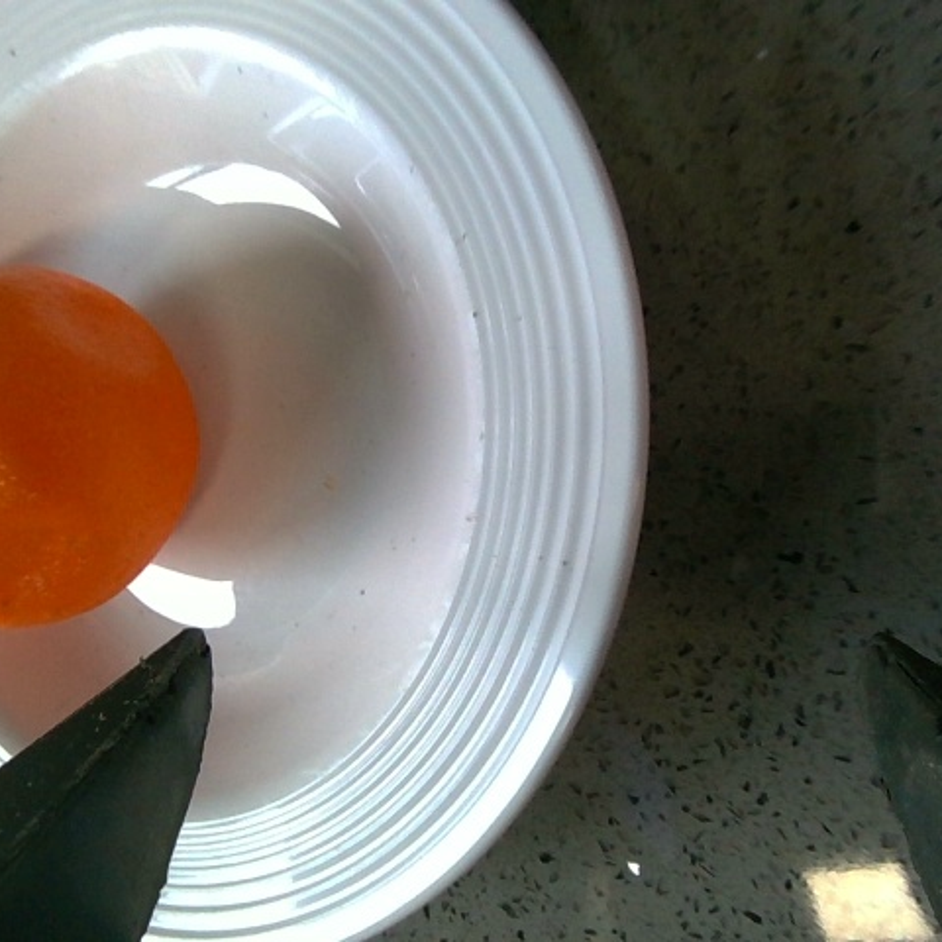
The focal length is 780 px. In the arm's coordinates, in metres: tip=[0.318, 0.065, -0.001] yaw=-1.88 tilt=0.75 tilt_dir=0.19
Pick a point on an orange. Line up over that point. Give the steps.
Orange: pixel (24, 442)
Where the gripper would land: (578, 643)
Offset right in the picture: about -0.092 m
Offset up in the picture: about 0.032 m
Picture right, in the arm's axes = (cos(yaw), sin(yaw)) = (cos(-1.88), sin(-1.88)) = (-0.304, -0.953)
Picture up, in the arm's axes = (-sin(yaw), cos(yaw)) = (0.953, -0.304)
Move = offset right * picture right + offset up * picture up = -0.092 * (-0.304, -0.953) + 0.032 * (0.953, -0.304) = (0.058, 0.078) m
New position = tip + move = (0.318, 0.065) + (0.058, 0.078) = (0.376, 0.143) m
Length of the move = sqrt(0.058^2 + 0.078^2) = 0.097 m
Already lined up (within 0.02 m)? 0.097 >= 0.02, so no
